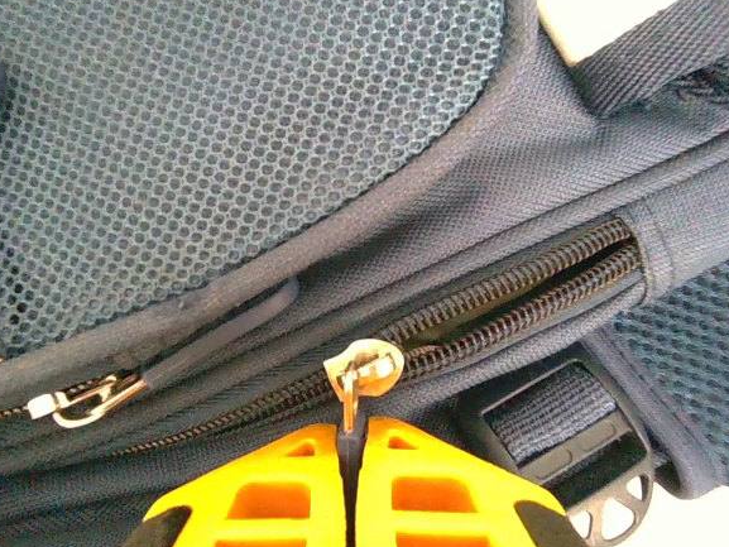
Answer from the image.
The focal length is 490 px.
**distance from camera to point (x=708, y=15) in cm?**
Roughly 9.1 centimetres.

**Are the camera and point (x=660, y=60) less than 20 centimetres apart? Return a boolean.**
True

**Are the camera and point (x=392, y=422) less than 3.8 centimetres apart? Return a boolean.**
False

